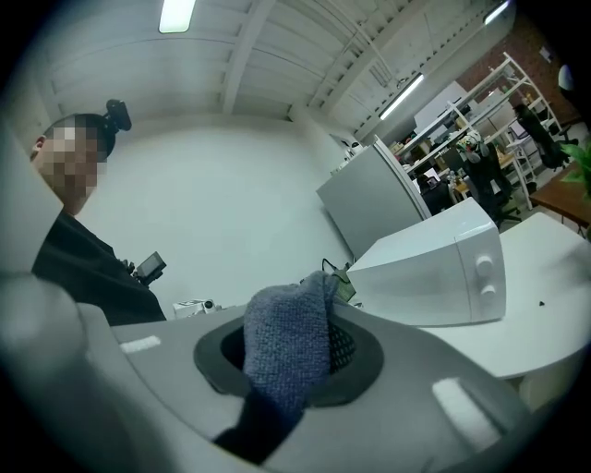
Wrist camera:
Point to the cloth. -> (288, 349)
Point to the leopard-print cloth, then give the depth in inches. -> Can't see any leopard-print cloth
